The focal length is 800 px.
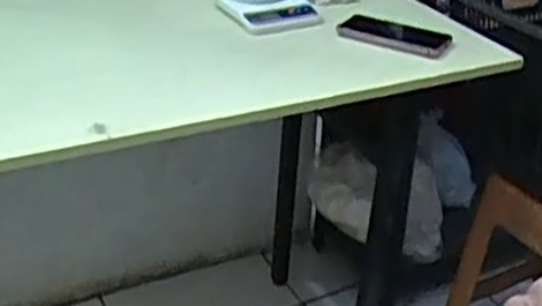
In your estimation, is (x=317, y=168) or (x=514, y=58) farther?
(x=317, y=168)

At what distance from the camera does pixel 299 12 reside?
4.258 ft

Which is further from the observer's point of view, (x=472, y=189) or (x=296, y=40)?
(x=472, y=189)

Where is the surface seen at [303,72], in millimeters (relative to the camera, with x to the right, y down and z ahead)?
(54, -132, 1295)

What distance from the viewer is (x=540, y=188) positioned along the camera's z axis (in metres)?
1.667

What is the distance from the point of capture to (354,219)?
183.3cm

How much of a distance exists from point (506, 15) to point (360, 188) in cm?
51.8

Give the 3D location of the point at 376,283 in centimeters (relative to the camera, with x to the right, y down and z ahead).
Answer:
(25.1, 31.0, 189.6)

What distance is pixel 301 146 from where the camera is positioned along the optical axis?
1.842 metres

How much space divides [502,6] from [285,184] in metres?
0.661

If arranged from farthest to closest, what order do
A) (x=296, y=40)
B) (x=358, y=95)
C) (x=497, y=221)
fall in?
(x=497, y=221), (x=296, y=40), (x=358, y=95)

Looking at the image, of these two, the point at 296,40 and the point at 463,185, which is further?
the point at 463,185

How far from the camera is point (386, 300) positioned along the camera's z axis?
189.0 centimetres

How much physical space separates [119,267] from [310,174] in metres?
0.529

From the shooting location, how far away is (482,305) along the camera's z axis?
5.795ft

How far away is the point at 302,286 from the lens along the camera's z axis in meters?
2.015

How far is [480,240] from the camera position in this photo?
57.62 inches

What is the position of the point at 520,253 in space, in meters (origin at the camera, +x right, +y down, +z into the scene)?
(0.579, 0.232, 1.840)

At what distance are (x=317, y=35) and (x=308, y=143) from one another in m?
0.600

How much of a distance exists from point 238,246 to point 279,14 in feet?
3.435

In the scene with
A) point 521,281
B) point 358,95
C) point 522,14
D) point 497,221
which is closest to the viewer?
point 358,95

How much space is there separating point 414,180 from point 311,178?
249mm

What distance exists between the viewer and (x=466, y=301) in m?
1.731
